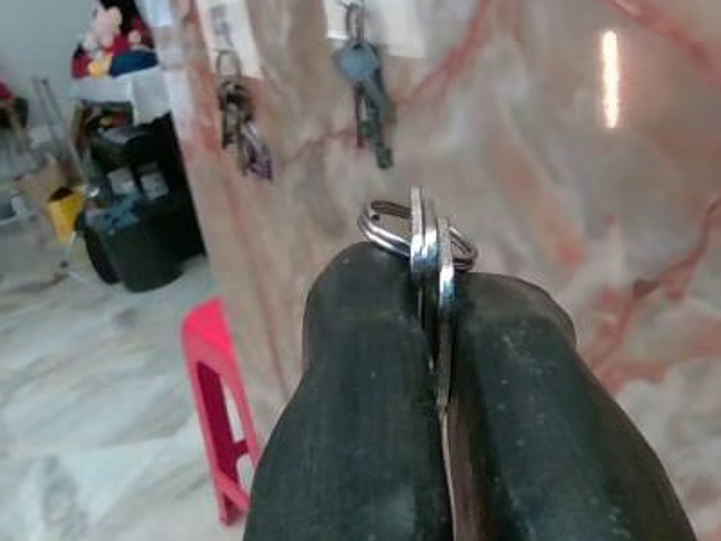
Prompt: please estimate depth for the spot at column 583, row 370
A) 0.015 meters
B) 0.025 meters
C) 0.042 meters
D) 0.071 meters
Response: D

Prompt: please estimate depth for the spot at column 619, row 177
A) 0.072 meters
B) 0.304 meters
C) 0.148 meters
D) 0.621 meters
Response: B

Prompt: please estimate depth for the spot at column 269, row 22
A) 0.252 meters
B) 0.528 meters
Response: B

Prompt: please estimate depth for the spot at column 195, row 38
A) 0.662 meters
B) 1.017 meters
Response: A

